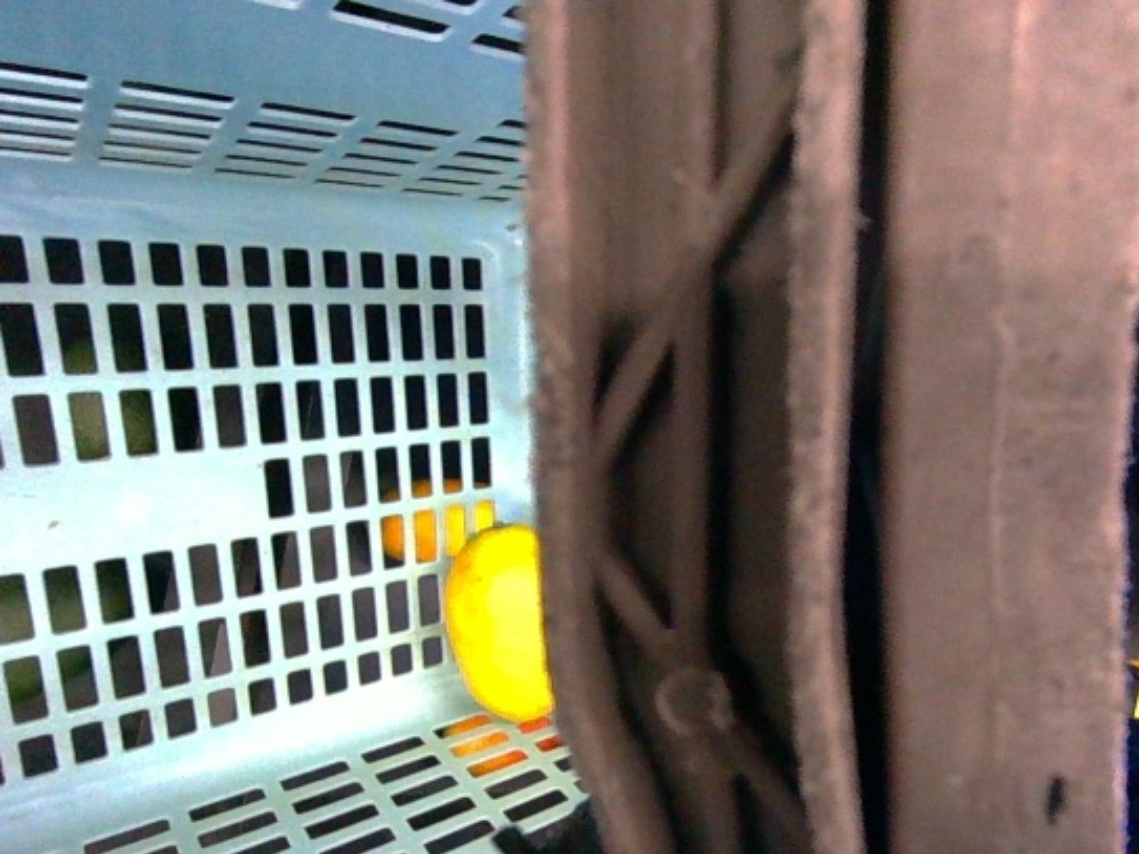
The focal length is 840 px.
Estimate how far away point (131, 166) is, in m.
0.245
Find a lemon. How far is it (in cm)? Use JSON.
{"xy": [500, 622], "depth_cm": 32.8}
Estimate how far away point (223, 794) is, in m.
0.302
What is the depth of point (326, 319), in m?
0.305
